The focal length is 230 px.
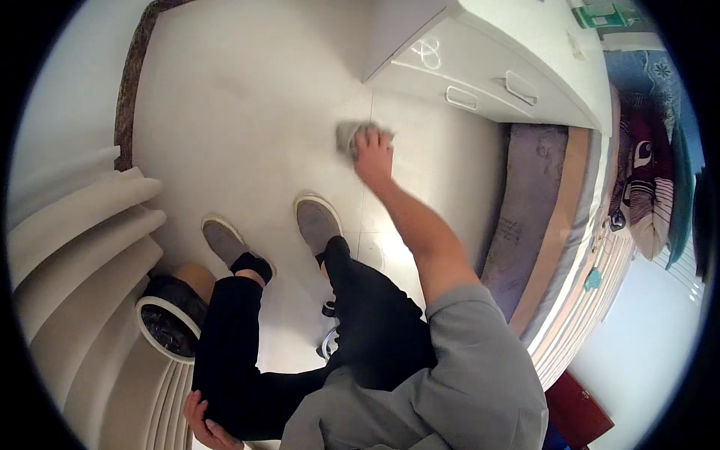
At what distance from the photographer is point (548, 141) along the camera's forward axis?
1.491 feet

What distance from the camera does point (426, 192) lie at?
69.3 cm

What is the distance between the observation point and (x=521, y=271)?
23.60 inches

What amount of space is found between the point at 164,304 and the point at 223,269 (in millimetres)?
213

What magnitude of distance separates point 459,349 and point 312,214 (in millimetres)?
514

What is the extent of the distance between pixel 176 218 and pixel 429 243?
0.697 meters

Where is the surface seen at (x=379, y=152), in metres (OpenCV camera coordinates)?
(0.052, -0.180, 0.549)

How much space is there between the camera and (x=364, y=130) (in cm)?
58.2

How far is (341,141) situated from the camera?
0.576 m

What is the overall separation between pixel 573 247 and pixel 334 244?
62.2 centimetres

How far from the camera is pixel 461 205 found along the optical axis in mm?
691

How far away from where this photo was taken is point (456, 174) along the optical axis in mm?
665

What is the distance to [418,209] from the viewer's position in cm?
40.0

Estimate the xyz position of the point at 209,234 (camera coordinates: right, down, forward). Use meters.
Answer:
(-0.423, 0.028, 0.555)

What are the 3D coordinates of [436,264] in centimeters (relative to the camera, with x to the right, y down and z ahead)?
(11.4, 5.8, 32.2)

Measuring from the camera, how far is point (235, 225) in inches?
24.59
